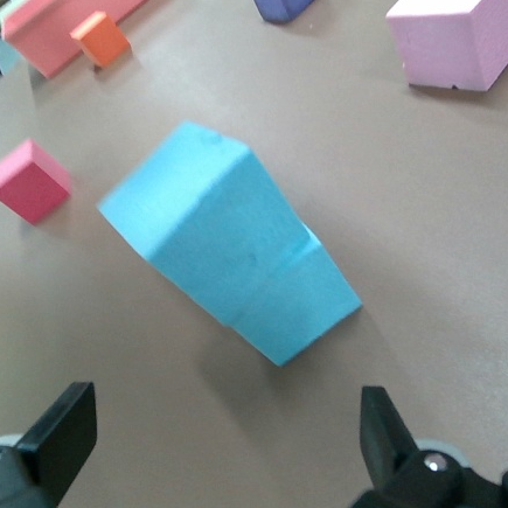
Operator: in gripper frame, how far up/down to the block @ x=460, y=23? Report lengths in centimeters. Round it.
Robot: 17 cm up
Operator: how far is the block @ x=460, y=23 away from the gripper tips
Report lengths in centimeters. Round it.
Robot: 26 cm
